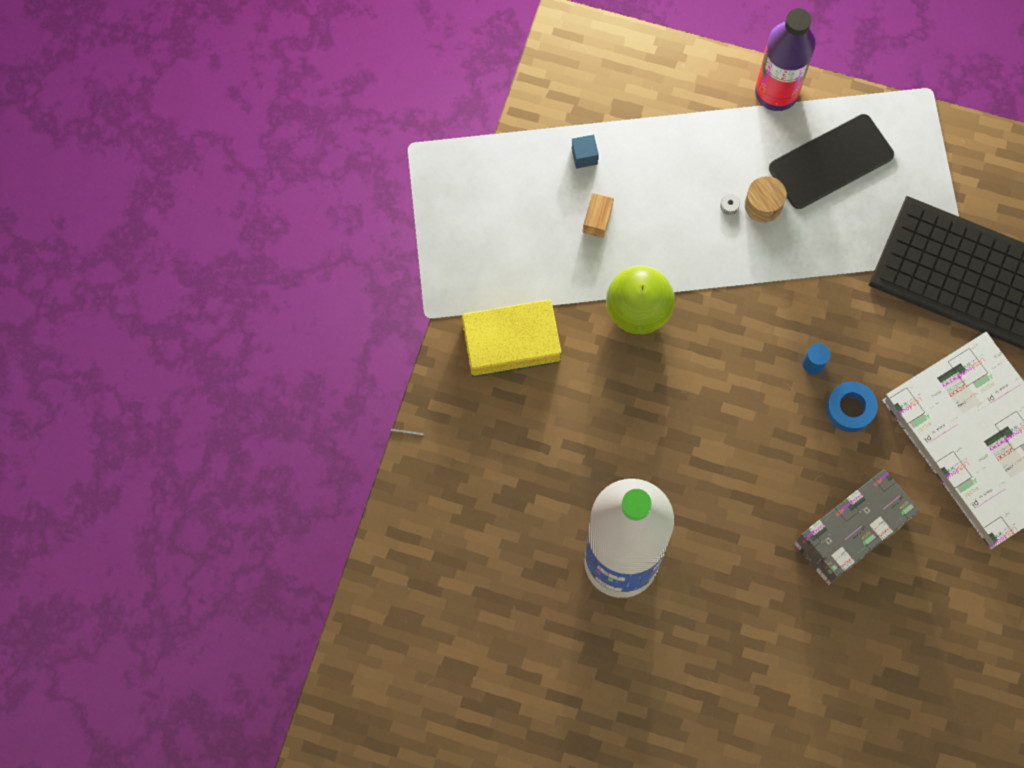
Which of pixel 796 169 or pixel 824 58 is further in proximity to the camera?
pixel 824 58

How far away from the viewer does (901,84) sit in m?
2.993

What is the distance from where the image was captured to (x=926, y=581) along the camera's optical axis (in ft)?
6.255

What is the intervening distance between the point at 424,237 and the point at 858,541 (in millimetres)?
658

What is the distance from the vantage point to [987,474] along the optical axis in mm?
1917

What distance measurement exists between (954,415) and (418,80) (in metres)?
1.420

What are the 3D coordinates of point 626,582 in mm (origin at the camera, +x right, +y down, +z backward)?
(129, 223, -1808)

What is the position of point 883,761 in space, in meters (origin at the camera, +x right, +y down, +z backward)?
(0.427, 0.434, -1.846)

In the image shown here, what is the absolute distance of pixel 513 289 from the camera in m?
2.021

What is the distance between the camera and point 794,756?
1849mm

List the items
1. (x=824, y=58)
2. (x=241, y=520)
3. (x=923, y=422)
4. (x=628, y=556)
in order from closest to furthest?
(x=628, y=556), (x=923, y=422), (x=241, y=520), (x=824, y=58)

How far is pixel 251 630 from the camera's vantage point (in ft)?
8.894

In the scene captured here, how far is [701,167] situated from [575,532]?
0.505 m

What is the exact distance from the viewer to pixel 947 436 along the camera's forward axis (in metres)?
1.931

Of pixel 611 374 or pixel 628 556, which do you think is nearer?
pixel 628 556

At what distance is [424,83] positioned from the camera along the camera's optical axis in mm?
3008

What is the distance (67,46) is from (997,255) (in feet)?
6.044
